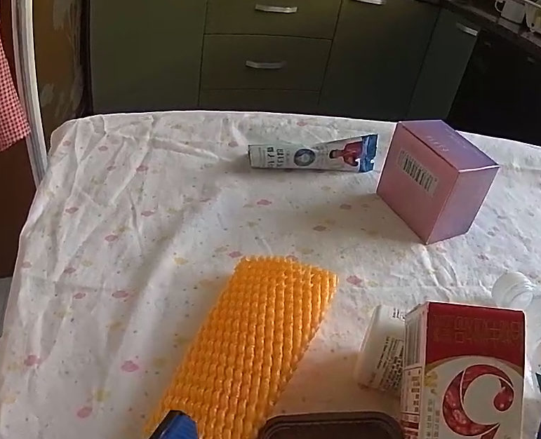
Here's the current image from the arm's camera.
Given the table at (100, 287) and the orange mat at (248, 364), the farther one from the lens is the table.
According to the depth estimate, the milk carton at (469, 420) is 0.159 m from the camera.
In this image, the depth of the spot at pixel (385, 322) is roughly 0.222 m.
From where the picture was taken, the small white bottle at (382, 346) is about 0.218 m away.
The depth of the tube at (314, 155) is 0.397 m.
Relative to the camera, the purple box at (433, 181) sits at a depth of 0.322 m.
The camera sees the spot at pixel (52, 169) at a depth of 0.366 m.
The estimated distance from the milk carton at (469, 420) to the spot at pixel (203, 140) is 0.337 m.
